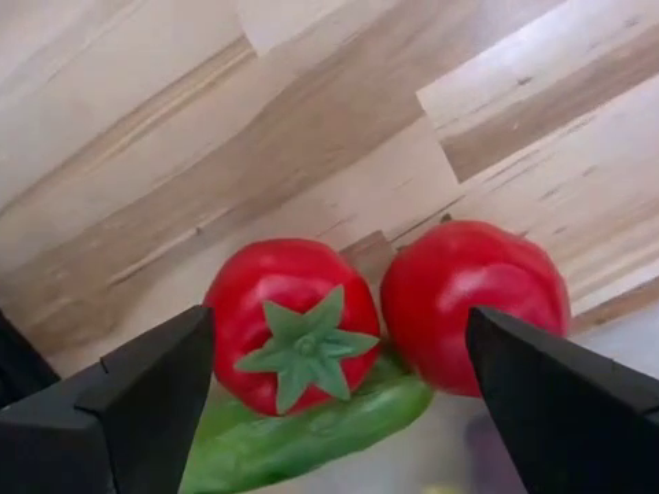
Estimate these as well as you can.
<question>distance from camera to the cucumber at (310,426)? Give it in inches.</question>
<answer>7.7</answer>
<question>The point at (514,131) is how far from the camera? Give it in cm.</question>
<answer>19.5</answer>
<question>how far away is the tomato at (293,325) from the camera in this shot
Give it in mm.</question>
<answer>150</answer>
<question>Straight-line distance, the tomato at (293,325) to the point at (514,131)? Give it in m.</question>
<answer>0.128</answer>
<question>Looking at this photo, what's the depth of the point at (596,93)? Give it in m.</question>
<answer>0.192</answer>
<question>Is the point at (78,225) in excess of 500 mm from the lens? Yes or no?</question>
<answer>No.</answer>
